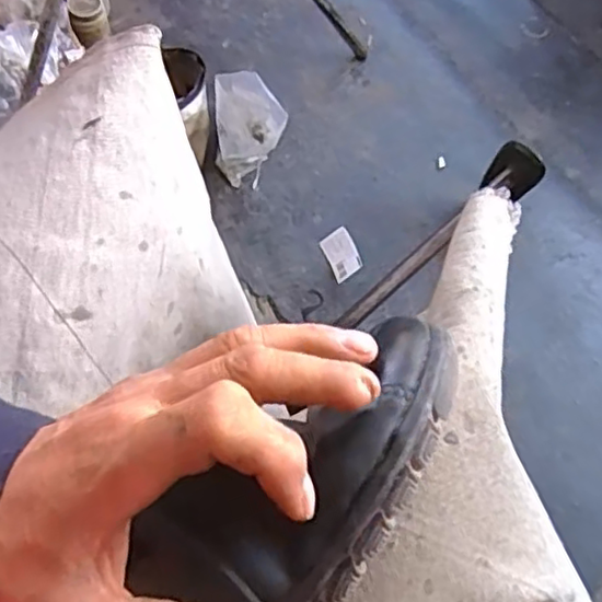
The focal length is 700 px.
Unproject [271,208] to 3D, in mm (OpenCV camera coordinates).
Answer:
(-36, -112, 819)

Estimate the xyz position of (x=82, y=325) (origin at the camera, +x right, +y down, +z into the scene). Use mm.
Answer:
(-116, 12, 369)

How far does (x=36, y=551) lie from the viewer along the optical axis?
0.24 m

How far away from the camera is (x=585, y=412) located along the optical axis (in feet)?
2.62

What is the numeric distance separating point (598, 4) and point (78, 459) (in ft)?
3.26

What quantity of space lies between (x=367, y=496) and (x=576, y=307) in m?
0.65

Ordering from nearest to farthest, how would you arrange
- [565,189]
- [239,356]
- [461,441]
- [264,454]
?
[264,454]
[239,356]
[461,441]
[565,189]

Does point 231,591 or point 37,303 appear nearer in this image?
point 231,591

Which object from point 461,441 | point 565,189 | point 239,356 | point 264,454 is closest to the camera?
point 264,454

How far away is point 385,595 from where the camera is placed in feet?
1.06

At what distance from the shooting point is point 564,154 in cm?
89.5

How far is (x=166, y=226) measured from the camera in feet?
1.31

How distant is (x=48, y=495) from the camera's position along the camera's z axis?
0.24 meters

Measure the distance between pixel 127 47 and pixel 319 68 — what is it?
21.37 inches

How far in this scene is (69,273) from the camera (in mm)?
361

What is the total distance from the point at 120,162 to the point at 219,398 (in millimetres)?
199

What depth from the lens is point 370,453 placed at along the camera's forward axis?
0.26 m

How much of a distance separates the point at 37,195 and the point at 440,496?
24.4 cm

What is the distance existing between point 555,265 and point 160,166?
23.25 inches

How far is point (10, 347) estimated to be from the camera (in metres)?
0.35

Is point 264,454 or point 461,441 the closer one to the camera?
point 264,454

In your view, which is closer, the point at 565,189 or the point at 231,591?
the point at 231,591

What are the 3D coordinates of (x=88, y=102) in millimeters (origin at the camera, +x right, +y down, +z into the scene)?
(-118, -110, 368)
